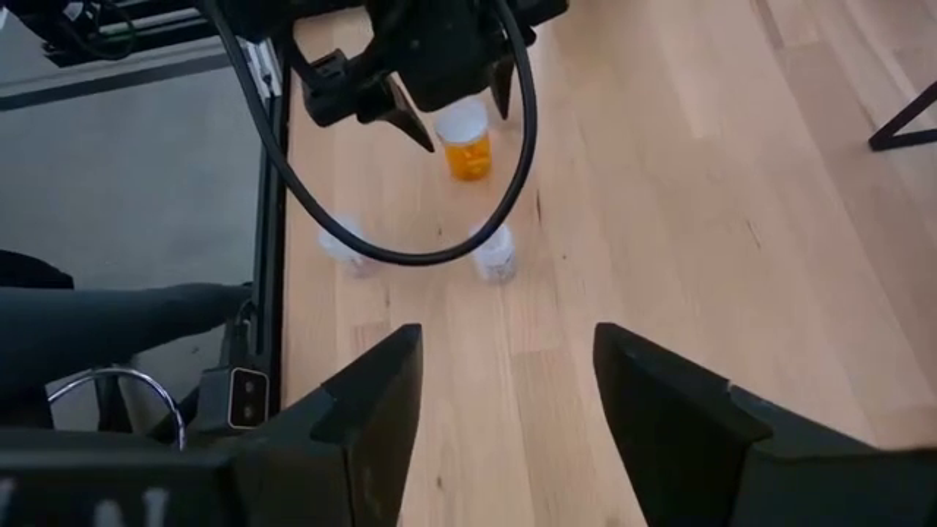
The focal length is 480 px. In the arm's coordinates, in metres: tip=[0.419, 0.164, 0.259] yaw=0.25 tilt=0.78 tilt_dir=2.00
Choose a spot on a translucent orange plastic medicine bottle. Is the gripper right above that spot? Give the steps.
Translucent orange plastic medicine bottle: pixel (460, 119)
Going straight down, the gripper lands at: (548, 430)
Error right in the picture: about -0.053 m
Error up in the picture: about 0.225 m
Picture right, in the arm's axes = (cos(yaw), sin(yaw)) = (cos(0.25), sin(0.25)) = (0.969, 0.247)
Picture up, in the arm's axes = (-sin(yaw), cos(yaw)) = (-0.247, 0.969)
Move = error right * picture right + error up * picture up = -0.053 * (0.969, 0.247) + 0.225 * (-0.247, 0.969) = (-0.107, 0.205) m
New position = tip + move = (0.419, 0.164) + (-0.107, 0.205) = (0.312, 0.369) m
Distance to move = sqrt((-0.107)^2 + 0.205^2) = 0.231 m
Lined up (within 0.02 m)? 0.231 >= 0.02, so no
